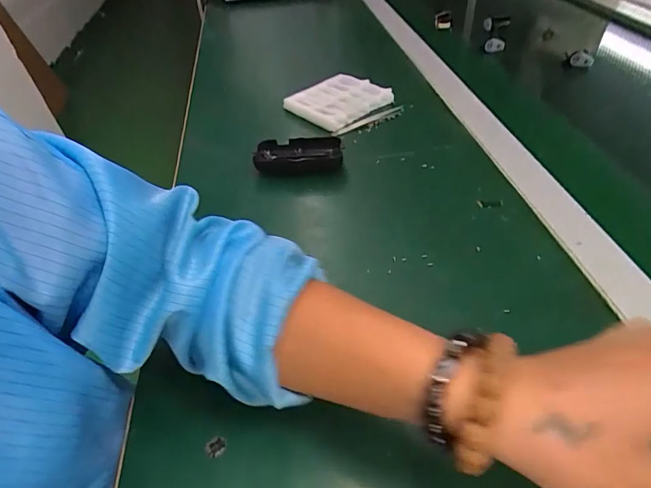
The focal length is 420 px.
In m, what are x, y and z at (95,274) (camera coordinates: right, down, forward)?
(-0.124, 0.016, 0.227)

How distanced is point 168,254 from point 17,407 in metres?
0.11

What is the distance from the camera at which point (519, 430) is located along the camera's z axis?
0.18m

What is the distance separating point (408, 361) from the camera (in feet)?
0.71

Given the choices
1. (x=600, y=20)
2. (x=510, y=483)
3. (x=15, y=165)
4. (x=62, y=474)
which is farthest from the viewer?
(x=600, y=20)

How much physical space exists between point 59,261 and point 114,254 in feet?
0.08

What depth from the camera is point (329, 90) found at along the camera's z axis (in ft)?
2.11

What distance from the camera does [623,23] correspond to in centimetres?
95.7

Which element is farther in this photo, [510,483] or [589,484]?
[510,483]

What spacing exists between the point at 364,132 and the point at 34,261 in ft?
1.52

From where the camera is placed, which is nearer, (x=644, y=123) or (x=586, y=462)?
(x=586, y=462)

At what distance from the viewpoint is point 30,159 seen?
20.3cm

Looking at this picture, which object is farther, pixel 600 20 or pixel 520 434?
pixel 600 20

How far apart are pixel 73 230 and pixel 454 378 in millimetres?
199

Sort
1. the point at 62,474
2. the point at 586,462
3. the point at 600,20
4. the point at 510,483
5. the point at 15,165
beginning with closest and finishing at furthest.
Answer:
the point at 586,462 < the point at 15,165 < the point at 62,474 < the point at 510,483 < the point at 600,20

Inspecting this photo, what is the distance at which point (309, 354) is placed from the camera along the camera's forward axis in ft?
0.80

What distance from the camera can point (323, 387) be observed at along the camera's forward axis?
9.79 inches

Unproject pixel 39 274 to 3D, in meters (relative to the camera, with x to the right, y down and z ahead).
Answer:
(-0.136, 0.014, 0.199)

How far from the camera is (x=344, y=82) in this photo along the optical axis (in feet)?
2.08

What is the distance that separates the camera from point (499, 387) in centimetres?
18.8

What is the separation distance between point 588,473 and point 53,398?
0.25 metres

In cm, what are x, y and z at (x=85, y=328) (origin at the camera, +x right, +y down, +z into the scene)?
(-13.2, 4.6, 23.1)

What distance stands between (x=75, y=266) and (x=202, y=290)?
66 millimetres
